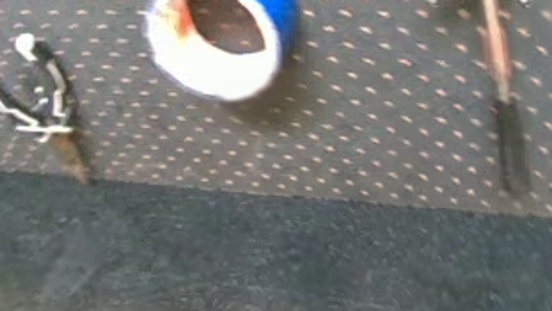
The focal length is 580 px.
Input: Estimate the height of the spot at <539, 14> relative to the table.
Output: 195 millimeters
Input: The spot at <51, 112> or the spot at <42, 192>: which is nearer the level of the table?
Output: the spot at <42, 192>
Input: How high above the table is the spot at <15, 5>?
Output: 197 millimeters
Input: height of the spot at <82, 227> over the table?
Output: 0 millimeters
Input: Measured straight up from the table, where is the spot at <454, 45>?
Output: 170 millimeters
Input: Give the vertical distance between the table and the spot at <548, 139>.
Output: 92 millimeters
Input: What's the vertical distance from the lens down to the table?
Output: 421 millimeters
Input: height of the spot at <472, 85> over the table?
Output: 137 millimeters
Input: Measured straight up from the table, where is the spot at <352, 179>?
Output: 29 millimeters
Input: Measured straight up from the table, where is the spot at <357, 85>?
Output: 132 millimeters
